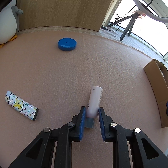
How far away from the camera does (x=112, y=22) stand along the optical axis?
0.316 m

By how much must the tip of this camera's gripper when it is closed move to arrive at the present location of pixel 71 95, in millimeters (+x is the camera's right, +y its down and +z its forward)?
(-35, -22, 13)

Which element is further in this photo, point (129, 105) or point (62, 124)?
point (129, 105)

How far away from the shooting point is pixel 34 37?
0.638ft

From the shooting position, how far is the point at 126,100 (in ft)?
0.532

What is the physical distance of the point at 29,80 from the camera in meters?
0.133

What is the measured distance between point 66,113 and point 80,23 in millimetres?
328

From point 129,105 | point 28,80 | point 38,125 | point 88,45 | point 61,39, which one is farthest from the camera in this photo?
point 88,45

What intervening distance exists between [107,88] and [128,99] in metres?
0.059

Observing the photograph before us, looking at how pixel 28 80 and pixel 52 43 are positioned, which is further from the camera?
pixel 52 43

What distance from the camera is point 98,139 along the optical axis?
0.367 ft

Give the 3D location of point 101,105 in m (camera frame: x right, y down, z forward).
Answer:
(0.032, 0.041, 0.143)

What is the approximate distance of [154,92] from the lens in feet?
0.652

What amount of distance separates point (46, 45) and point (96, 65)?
0.493 feet

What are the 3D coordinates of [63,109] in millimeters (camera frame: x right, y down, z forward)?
(-36, 42, 125)

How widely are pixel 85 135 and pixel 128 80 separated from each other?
0.172 metres

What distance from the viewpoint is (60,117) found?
0.387 feet

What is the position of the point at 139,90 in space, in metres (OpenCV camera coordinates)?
(0.157, 0.018, 0.187)

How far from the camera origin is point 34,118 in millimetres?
102

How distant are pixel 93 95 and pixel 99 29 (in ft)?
1.109

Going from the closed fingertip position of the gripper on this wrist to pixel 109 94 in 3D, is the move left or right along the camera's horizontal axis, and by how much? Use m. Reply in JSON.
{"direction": "right", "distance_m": 0.041}

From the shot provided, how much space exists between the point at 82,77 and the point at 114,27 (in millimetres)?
437

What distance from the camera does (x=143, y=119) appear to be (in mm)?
148

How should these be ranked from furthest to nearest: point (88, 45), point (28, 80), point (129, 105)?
point (88, 45)
point (129, 105)
point (28, 80)

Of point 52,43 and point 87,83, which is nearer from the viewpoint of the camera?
point 87,83

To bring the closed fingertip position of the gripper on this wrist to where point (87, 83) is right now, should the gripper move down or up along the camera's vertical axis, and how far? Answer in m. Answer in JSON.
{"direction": "up", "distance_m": 0.043}

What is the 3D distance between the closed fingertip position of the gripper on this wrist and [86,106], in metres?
0.012
